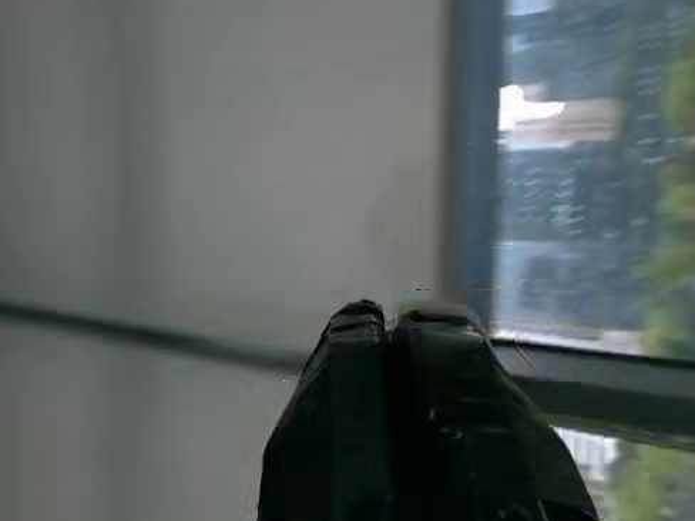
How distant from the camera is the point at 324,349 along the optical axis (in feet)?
0.266

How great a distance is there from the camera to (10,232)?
0.882m

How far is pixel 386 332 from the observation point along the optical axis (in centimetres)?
8.7

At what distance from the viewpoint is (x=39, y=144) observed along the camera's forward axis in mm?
847

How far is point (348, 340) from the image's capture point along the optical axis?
0.265ft

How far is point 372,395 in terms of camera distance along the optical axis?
6.8 centimetres

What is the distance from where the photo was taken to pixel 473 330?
0.270ft

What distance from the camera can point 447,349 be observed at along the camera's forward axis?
7.6cm

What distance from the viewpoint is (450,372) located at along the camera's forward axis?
0.232ft
